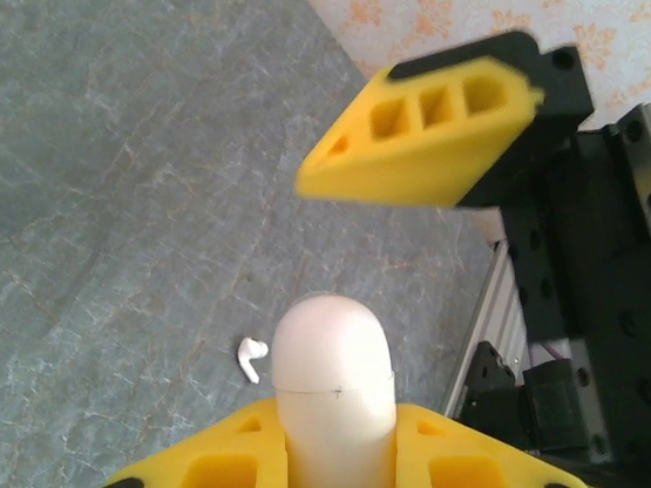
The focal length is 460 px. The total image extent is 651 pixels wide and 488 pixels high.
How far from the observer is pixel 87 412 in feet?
0.85

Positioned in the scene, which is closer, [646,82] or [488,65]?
[488,65]

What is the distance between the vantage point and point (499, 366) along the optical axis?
0.54 meters

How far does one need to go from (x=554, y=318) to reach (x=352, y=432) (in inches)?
3.82

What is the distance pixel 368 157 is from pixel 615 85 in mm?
552

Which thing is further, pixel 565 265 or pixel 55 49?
pixel 55 49

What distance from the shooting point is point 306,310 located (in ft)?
0.26

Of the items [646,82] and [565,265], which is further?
[646,82]

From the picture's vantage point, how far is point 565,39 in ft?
1.75

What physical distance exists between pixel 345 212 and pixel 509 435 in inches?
10.21

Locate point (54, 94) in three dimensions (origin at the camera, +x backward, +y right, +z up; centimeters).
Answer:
(-32.4, -18.7, 10.3)

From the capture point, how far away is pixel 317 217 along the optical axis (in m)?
0.45

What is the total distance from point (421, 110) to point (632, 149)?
5.8 centimetres

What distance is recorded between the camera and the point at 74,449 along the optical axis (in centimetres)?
24.9

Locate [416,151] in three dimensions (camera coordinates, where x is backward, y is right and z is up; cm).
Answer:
(-12.2, 2.4, 2.4)

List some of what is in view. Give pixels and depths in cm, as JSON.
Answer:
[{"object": "glossy white pebble-shaped charging case", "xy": [330, 370], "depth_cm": 7.2}]

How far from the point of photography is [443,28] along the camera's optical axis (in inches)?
23.16

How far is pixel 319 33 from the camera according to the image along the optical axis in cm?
58.1
